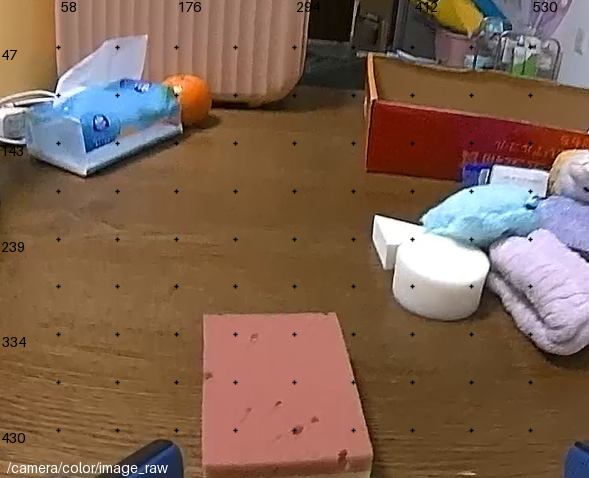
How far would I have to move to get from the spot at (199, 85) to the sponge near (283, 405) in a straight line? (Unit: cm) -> 46.2
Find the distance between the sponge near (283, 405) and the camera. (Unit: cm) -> 25.3
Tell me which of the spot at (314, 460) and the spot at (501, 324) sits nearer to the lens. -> spot at (314, 460)
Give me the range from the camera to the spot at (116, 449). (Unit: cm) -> 26.5
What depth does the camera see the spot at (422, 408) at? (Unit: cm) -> 29.8
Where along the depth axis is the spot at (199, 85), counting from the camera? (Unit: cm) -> 63.6
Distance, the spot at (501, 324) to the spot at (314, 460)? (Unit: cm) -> 18.7
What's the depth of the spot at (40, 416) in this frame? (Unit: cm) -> 28.0
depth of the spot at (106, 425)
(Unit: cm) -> 27.8
